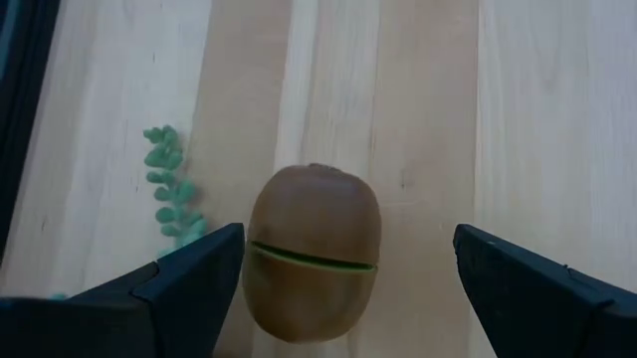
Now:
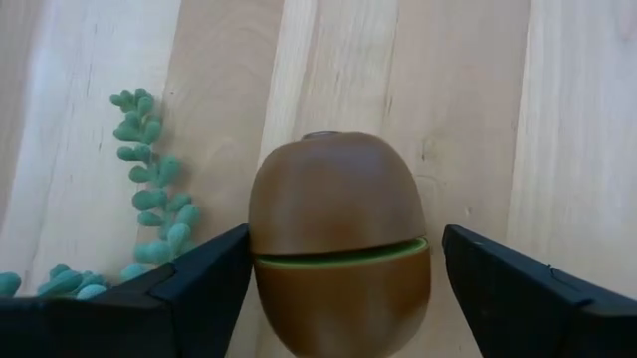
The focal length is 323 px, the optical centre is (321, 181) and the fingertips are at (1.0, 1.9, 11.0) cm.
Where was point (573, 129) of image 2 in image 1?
[517, 158]
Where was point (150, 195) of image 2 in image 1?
[170, 211]
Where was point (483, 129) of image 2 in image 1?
[446, 161]
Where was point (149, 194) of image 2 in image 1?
[169, 211]
